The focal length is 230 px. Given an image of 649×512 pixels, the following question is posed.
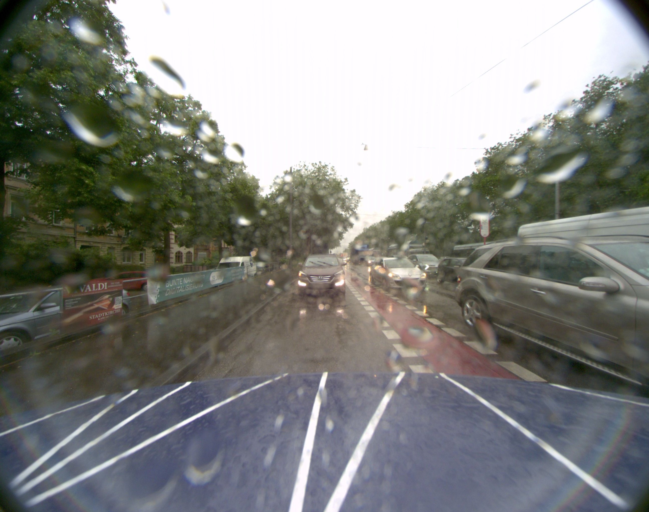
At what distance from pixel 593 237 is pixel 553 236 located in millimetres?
928

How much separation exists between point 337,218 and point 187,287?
110 feet

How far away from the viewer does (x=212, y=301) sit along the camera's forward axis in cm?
915

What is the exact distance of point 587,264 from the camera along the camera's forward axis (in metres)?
2.66

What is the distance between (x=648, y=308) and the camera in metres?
2.09

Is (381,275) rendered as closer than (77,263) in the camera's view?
Yes

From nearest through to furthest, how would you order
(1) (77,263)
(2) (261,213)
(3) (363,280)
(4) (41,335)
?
1. (4) (41,335)
2. (3) (363,280)
3. (1) (77,263)
4. (2) (261,213)

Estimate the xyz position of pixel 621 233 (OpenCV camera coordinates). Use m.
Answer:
(6.05, -0.52, 4.67)

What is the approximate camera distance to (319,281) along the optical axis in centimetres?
831

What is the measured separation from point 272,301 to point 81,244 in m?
29.9

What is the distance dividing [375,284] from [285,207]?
31788mm

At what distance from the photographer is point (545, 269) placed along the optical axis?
10.8ft

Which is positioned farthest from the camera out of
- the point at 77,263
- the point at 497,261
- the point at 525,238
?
the point at 77,263

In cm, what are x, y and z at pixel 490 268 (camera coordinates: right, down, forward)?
(303, 18, 420)

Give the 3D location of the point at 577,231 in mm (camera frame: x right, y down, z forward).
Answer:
(6064, -657, 5494)

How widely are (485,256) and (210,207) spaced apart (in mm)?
21630

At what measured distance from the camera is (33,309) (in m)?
5.17

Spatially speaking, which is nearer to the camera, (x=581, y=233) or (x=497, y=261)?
(x=497, y=261)

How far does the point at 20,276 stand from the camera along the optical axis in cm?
1425

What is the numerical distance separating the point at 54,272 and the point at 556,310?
84.1ft

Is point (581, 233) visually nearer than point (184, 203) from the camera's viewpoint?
Yes

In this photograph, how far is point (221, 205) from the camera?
2154 cm

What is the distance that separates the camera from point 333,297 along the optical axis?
26.9 ft
